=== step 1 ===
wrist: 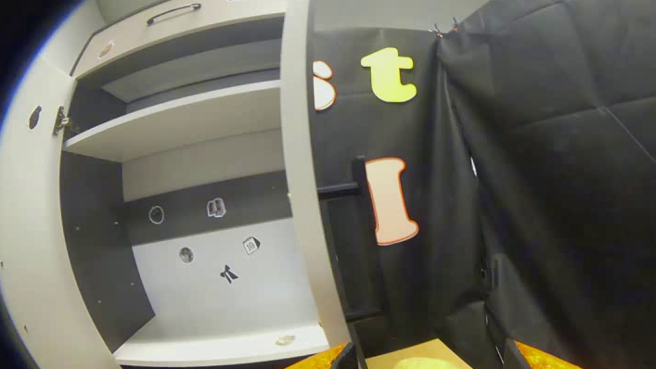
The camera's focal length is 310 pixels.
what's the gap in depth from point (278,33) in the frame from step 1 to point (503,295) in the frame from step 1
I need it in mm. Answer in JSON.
{"value_mm": 367}
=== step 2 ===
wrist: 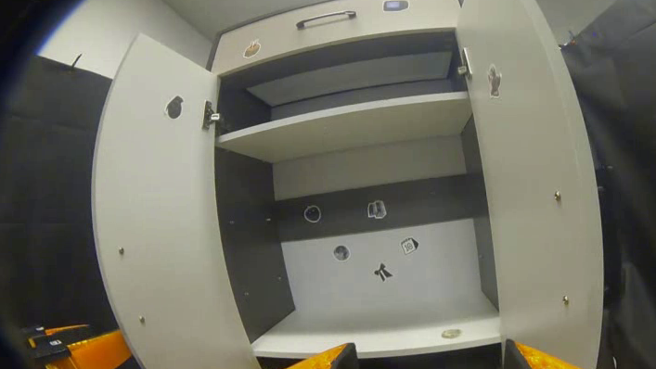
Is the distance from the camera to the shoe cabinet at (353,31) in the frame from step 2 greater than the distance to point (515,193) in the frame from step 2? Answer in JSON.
{"value": true}
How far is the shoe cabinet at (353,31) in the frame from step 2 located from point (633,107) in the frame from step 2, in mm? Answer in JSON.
{"value_mm": 859}
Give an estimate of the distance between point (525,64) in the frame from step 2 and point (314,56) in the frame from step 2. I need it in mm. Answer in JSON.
{"value_mm": 412}
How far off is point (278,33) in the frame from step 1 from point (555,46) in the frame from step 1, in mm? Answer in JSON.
{"value_mm": 662}
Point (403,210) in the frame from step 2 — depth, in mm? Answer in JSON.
{"value_mm": 692}
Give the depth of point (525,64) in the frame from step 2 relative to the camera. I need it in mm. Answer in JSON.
{"value_mm": 205}
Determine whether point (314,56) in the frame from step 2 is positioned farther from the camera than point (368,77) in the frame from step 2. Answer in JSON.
{"value": false}
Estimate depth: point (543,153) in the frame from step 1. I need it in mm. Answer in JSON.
{"value_mm": 643}
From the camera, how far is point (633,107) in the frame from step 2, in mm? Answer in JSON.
{"value_mm": 528}
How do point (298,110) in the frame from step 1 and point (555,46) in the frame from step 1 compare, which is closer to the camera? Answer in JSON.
{"value": "point (298,110) in the frame from step 1"}
